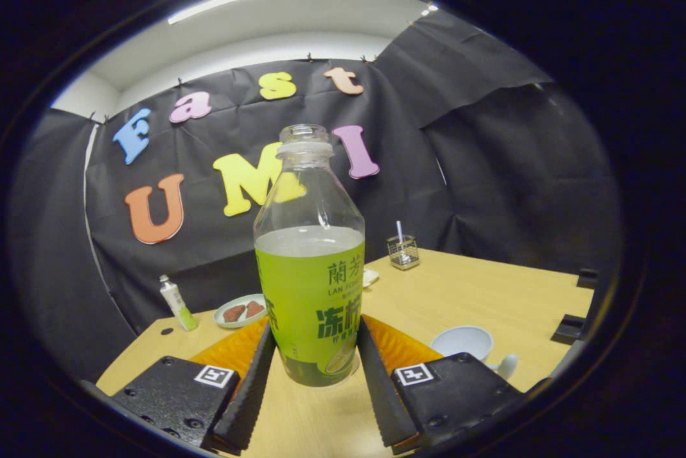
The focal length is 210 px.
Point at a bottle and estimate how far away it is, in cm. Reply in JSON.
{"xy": [309, 226], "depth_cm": 9.7}
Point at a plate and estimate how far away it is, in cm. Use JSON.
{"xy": [255, 298], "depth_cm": 64.8}
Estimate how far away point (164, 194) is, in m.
0.66
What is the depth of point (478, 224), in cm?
81.0
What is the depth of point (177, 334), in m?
0.45
